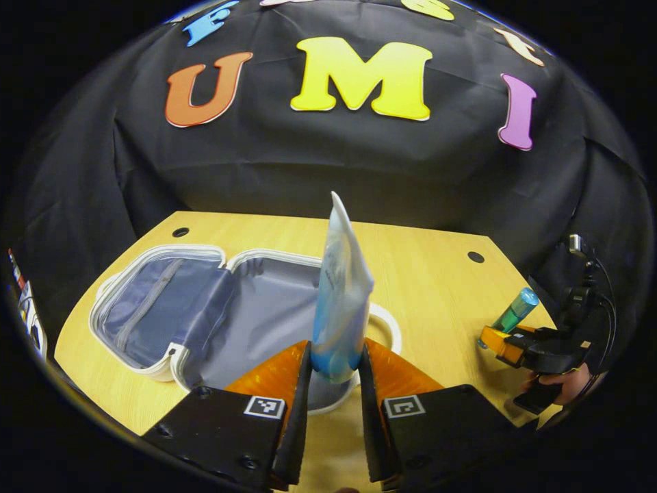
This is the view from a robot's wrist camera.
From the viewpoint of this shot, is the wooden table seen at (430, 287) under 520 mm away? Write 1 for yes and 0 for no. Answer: 1
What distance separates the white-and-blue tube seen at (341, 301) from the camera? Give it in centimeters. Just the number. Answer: 9.8
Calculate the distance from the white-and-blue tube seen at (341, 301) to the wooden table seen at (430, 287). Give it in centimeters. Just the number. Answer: 36.0
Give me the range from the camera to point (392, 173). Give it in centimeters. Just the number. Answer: 49.8
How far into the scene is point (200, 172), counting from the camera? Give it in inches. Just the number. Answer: 21.2
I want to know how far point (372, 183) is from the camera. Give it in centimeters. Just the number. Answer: 52.4
